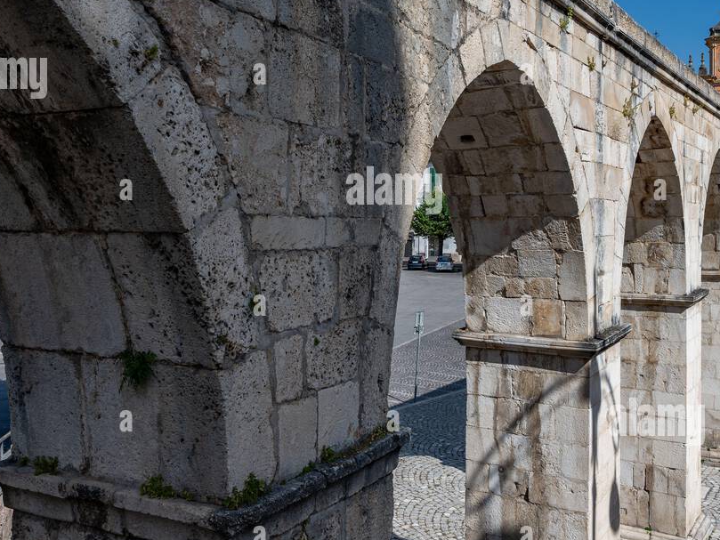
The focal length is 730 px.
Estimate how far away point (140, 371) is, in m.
2.436
